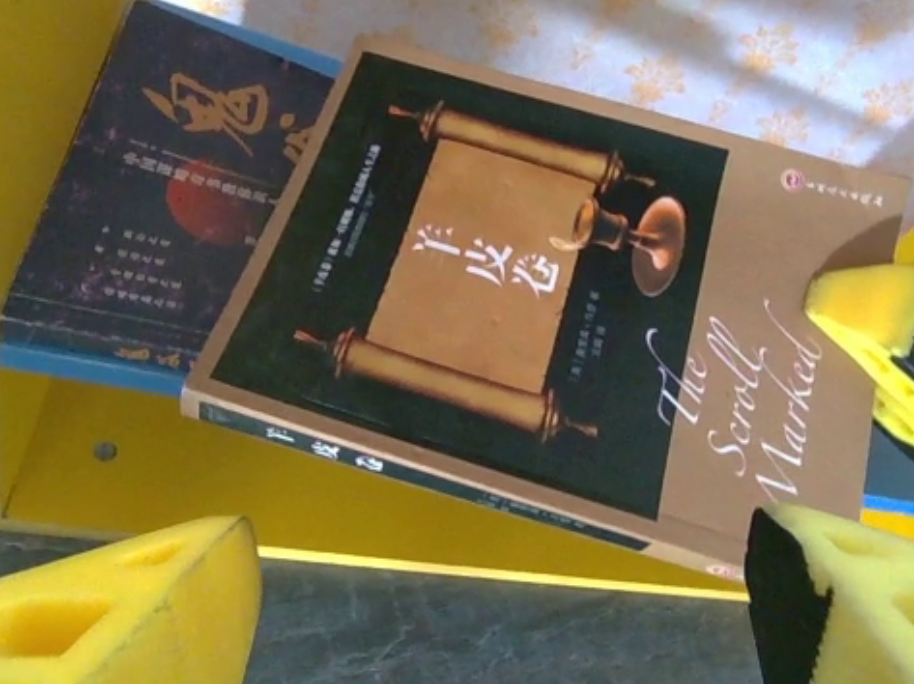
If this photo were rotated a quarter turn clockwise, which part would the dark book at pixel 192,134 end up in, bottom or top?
top
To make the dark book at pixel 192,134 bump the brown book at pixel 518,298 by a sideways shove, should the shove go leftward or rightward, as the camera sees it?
rightward
